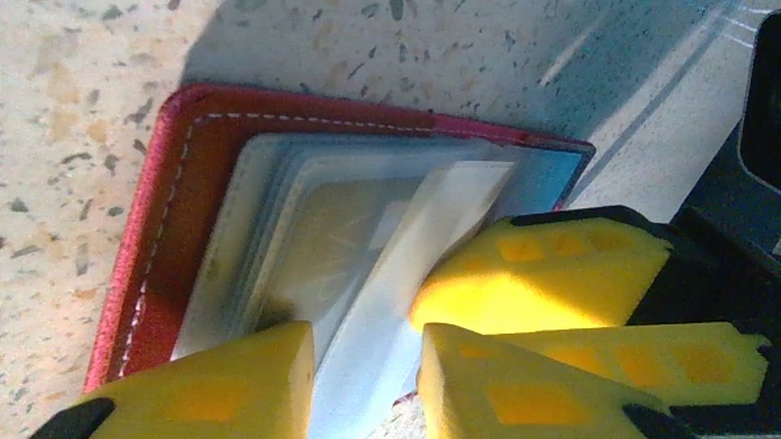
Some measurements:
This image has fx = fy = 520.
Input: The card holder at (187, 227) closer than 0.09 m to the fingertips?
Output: yes
